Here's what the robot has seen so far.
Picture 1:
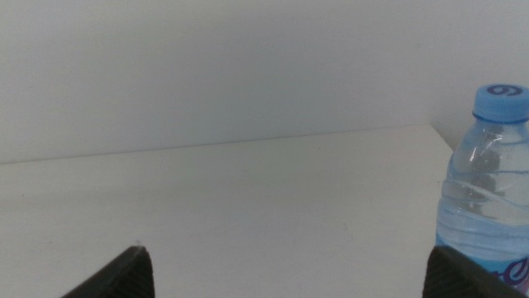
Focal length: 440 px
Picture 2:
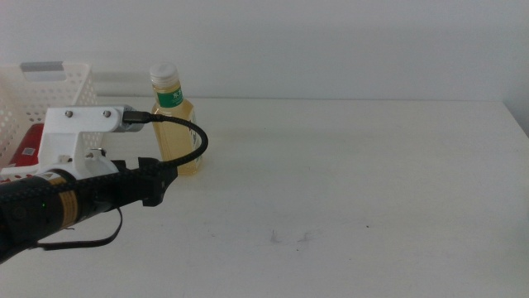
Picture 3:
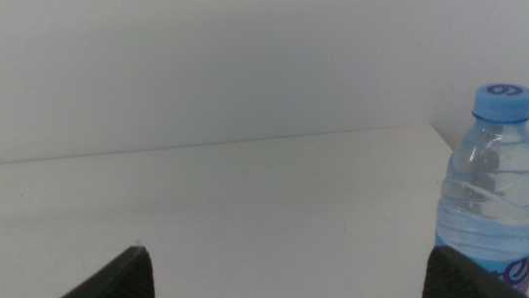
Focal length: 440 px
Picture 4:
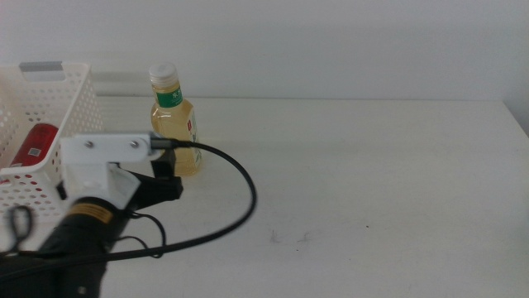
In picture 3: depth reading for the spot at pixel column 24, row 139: 646 millimeters.
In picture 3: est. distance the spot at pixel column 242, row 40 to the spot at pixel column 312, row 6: 97 millimeters.
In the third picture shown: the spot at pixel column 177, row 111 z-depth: 632 millimeters.
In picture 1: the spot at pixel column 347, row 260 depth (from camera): 392 millimeters.
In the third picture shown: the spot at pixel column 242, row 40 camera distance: 589 millimeters.
